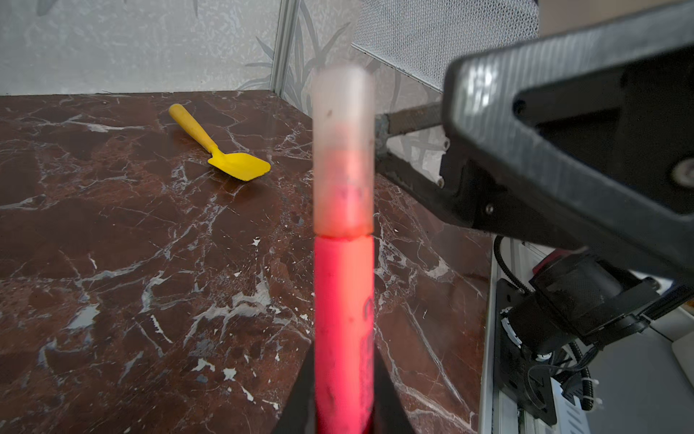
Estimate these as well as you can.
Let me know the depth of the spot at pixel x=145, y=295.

I'd say 22.5 cm.

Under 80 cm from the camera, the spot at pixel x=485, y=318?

Yes

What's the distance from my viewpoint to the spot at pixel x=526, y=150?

It's about 5.4 cm away.

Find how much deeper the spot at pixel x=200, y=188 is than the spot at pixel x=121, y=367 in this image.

My estimate is 15.8 cm.

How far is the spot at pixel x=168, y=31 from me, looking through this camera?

Around 48.4 cm.

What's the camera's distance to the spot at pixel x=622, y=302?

Roughly 24.2 cm from the viewpoint.

